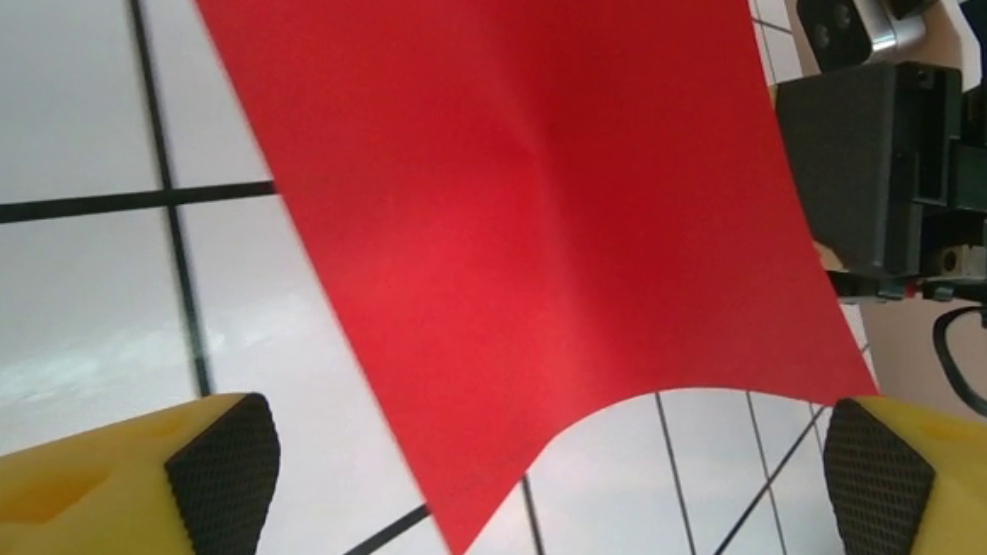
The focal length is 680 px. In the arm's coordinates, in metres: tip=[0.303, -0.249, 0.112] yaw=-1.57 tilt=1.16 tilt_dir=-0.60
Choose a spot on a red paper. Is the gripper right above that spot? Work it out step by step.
Red paper: at (504, 96)
Where the gripper would land: (194, 437)
Offset right in the picture ≈ 0.075 m
Offset up in the picture ≈ 0.113 m
Picture right, in the arm's axes = (cos(yaw), sin(yaw)) = (cos(-1.57), sin(-1.57)) = (0.001, -1.000)
Picture up, in the arm's axes = (-sin(yaw), cos(yaw)) = (1.000, 0.001)
Move = offset right × picture right + offset up × picture up = 0.075 × (0.001, -1.000) + 0.113 × (1.000, 0.001) = (0.113, -0.075) m
New position = tip + move = (0.303, -0.249) + (0.113, -0.075) = (0.416, -0.324) m
Length of the move = √(0.113² + (-0.075)²) = 0.136 m
Lined up (within 0.02 m)? 0.136 ≥ 0.02, so no
